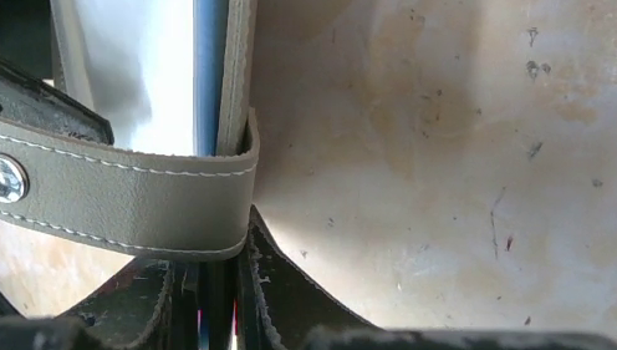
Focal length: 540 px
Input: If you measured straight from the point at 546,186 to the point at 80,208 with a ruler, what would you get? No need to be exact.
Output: It comes to 10 centimeters.
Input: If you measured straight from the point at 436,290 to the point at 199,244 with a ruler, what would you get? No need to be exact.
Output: It comes to 8 centimeters.
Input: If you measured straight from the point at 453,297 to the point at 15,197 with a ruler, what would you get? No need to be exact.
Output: It comes to 11 centimeters.
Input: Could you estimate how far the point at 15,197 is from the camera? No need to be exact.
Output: Somewhere near 10 centimeters.
